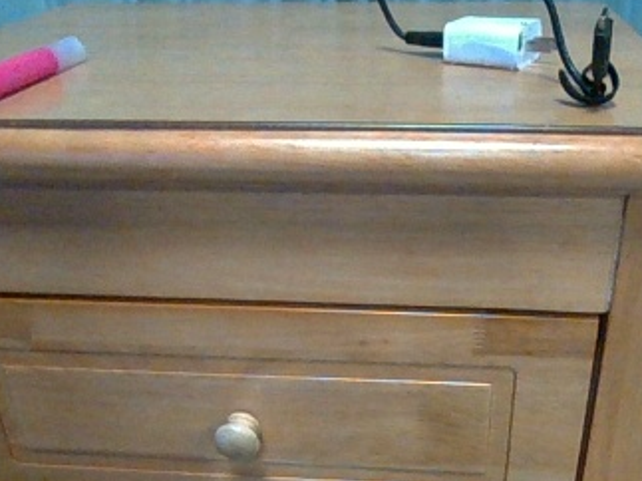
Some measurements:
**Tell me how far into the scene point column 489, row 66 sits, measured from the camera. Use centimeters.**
approx. 44.5 centimeters

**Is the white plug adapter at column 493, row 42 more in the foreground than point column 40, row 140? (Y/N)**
N

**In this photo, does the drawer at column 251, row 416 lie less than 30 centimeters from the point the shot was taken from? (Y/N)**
N

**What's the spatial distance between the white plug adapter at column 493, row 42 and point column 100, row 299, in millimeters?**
approx. 249 millimeters

